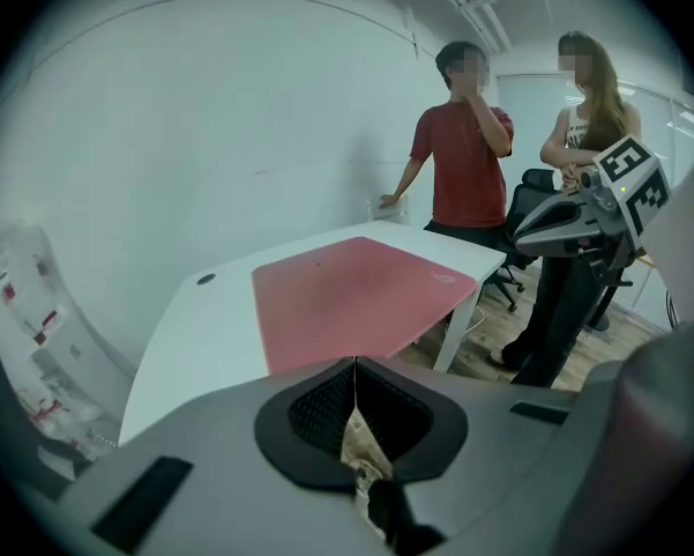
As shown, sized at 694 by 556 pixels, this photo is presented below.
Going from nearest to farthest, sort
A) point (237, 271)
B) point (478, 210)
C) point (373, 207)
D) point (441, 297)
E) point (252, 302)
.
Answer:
point (441, 297)
point (252, 302)
point (237, 271)
point (478, 210)
point (373, 207)

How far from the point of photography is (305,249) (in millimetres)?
585

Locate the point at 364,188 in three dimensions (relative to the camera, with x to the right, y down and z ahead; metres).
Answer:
(0.100, -0.519, 0.944)

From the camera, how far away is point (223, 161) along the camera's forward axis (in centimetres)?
53.3

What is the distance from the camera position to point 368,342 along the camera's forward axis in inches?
9.05

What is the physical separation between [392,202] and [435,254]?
2.239ft

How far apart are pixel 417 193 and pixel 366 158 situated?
1.561 feet

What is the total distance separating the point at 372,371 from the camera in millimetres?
88

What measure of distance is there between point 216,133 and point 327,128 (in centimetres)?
50.8

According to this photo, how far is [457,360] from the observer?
3.203ft

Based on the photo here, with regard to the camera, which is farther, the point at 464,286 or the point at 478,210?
the point at 478,210

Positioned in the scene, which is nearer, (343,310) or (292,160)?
(343,310)

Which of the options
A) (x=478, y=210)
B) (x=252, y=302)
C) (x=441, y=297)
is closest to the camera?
(x=441, y=297)

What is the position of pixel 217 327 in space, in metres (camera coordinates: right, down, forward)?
(-0.252, 0.098, 0.290)

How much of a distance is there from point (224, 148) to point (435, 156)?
0.92 meters

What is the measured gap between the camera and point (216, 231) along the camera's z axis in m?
0.62

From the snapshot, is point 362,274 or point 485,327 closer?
point 362,274

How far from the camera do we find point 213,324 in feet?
0.98

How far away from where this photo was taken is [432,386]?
67 mm

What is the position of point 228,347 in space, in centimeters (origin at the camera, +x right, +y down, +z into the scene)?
(-19.8, 11.6, 24.8)

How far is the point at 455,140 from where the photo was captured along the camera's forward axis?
1.804 feet

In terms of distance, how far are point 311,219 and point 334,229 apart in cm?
14.6

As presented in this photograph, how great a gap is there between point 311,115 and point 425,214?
1.03 meters
